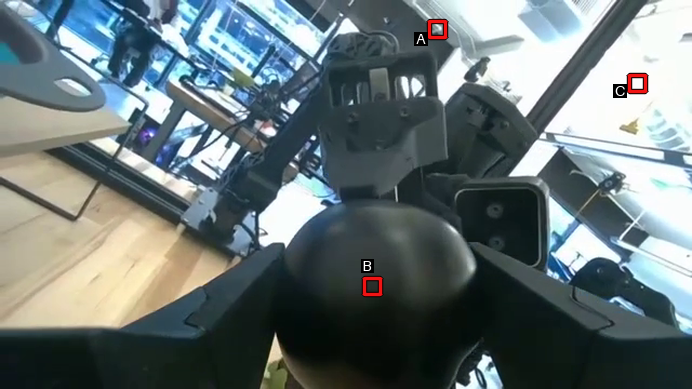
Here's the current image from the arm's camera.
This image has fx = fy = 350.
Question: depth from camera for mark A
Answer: about 413 centimetres

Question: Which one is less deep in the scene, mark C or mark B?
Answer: mark B

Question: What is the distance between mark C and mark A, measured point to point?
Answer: about 212 centimetres

